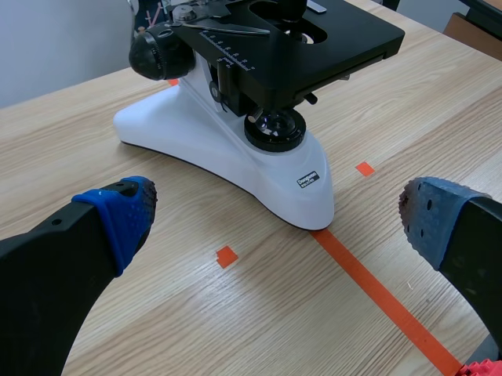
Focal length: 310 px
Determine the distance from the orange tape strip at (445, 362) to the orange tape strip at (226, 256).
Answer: ~22.0 centimeters.
